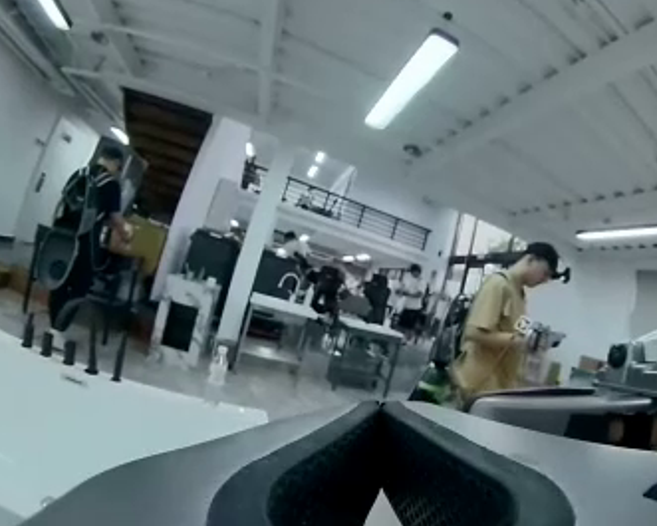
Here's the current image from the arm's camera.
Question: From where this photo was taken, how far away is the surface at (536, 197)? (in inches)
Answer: 124.6 inches.

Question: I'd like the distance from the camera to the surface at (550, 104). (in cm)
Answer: 152.9 centimetres.

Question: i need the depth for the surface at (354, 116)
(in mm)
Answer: 2930 millimetres.

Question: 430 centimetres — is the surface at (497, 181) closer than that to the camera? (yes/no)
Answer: Yes.

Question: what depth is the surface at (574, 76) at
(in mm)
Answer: 1307 millimetres.

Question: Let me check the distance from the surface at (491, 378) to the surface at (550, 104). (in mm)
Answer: 1807 millimetres.

